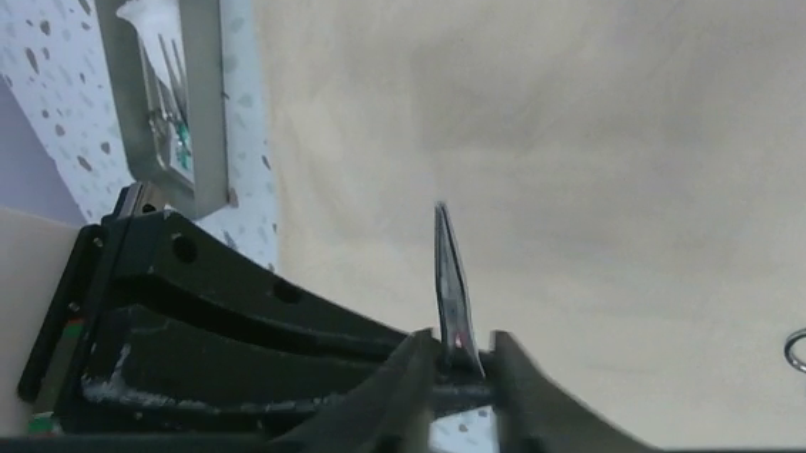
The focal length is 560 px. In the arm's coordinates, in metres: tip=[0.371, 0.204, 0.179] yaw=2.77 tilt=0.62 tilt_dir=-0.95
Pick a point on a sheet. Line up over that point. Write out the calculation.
Sheet: pixel (652, 114)
Going straight down, the gripper lands at: (638, 155)
Gap right in the image ≈ 0.004 m
Gap up in the image ≈ 0.020 m
Image right, in the arm's axes = (cos(yaw), sin(yaw)) = (cos(2.77), sin(2.77)) = (-0.932, 0.363)
Image up, in the arm's axes = (-sin(yaw), cos(yaw)) = (-0.363, -0.932)
Move = gap right × image right + gap up × image up = 0.004 × (-0.932, 0.363) + 0.020 × (-0.363, -0.932) = (-0.011, -0.017) m
New position = tip + move = (0.371, 0.204) + (-0.011, -0.017) = (0.360, 0.187) m
Length of the move = √((-0.011)² + (-0.017)²) = 0.02025 m
Lined up before moving (within 0.02 m)? 0.02025 ≥ 0.02, so no
